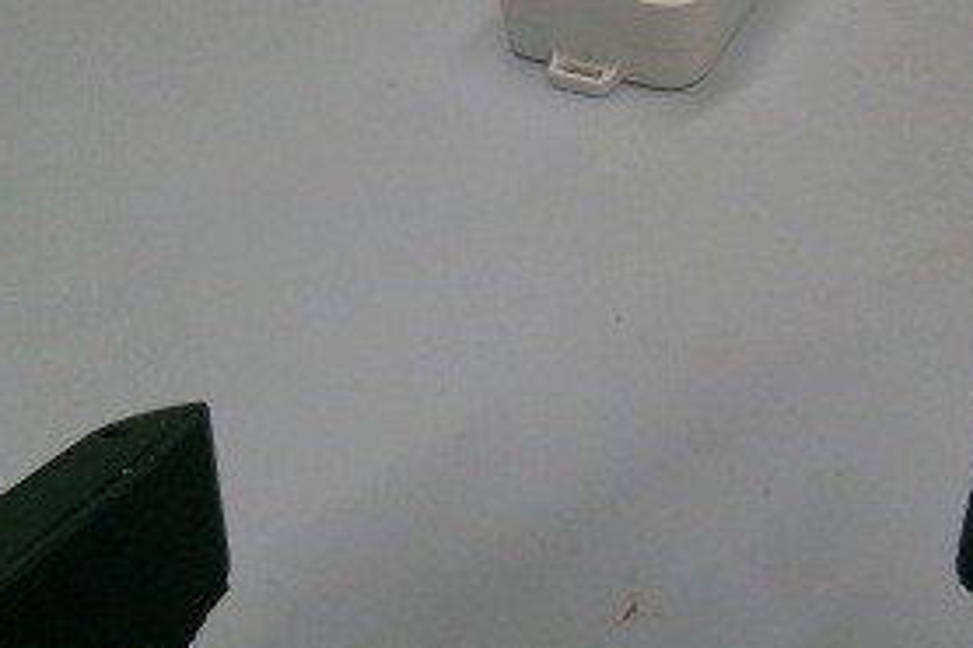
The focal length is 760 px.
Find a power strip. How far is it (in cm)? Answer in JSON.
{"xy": [628, 36], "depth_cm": 22.4}
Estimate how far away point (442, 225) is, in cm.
21.6
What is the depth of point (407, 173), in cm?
23.0
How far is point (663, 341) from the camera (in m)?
0.18
